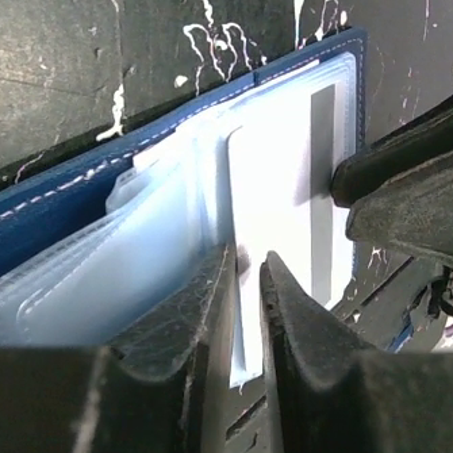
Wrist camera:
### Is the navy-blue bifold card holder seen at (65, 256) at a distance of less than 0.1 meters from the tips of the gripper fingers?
yes

